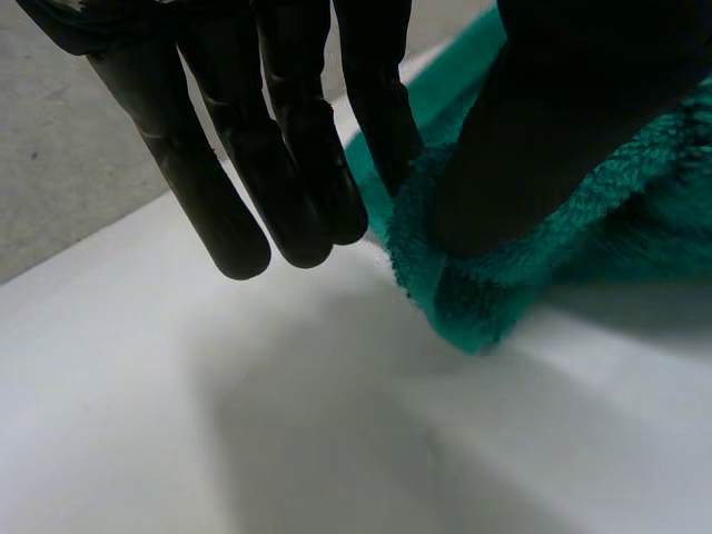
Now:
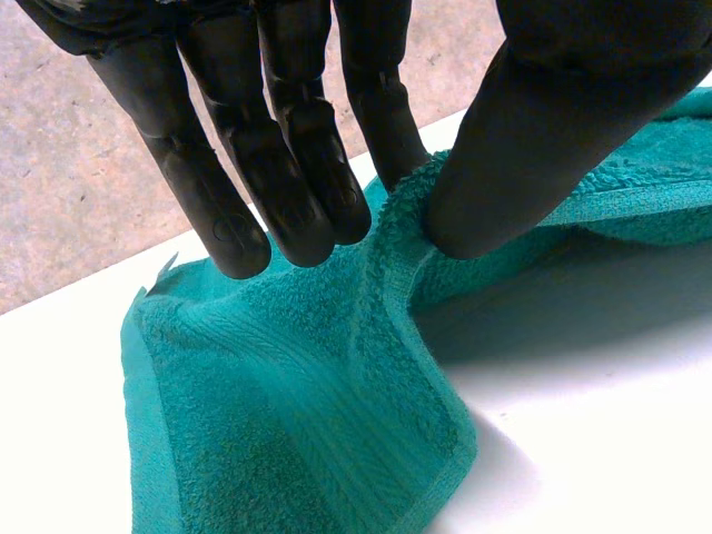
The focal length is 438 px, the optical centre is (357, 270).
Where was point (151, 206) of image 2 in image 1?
[125, 161]
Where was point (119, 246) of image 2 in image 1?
[91, 214]
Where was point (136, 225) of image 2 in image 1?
[108, 186]
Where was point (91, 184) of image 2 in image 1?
[43, 137]
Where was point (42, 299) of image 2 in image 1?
[3, 288]
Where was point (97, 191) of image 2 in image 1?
[52, 147]
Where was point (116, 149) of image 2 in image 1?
[69, 90]
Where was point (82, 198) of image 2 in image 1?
[34, 156]
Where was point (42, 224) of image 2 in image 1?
out of view
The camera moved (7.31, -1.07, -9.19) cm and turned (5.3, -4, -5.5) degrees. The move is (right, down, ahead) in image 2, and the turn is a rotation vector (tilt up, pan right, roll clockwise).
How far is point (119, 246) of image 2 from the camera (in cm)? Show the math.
Match in image 1: (91, 214)
Lens distortion: small
With the camera's turn undone = (91, 214) rotated by (-5.3, 4, 5.5) degrees = (138, 234)
Disparity in x = 138 - 119 = 19 px
Pixels from centre = 138 - 357 = -219 px
Depth = (focal length × move right - pixels from centre × move ahead) / disparity = (438 × 7.31 - (-219) × (-9.19)) / 19 = (3201.78 - 2012.61) / 19 = 1189.17 / 19 = 62.6 cm
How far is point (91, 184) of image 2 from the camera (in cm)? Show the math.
Match in image 1: (43, 137)
Lens distortion: small
With the camera's turn undone = (43, 137) rotated by (-5.3, 4, 5.5) degrees = (105, 159)
Disparity in y = 159 - 184 = -25 px
Pixels from centre = 159 - 270 = -111 px
Depth = (focal length × move down - pixels from centre × move ahead) / disparity = (438 × (-1.07) - (-111) × (-9.19)) / (-25) = (-468.66 - 1020.09) / (-25) = -1488.75 / (-25) = 59.5 cm
